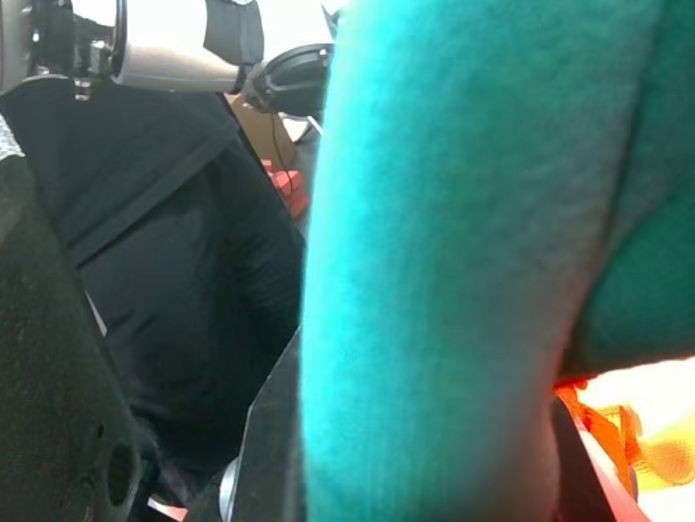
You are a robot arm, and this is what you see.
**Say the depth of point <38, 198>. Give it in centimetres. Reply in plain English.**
The z-distance from the camera to point <38, 198> is 19.3 centimetres.

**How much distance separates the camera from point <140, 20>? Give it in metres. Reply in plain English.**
Point <140, 20> is at a depth of 0.295 metres.

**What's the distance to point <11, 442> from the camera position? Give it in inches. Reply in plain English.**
Measured from the camera, point <11, 442> is 6.4 inches away.

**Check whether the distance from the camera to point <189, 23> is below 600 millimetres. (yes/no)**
yes

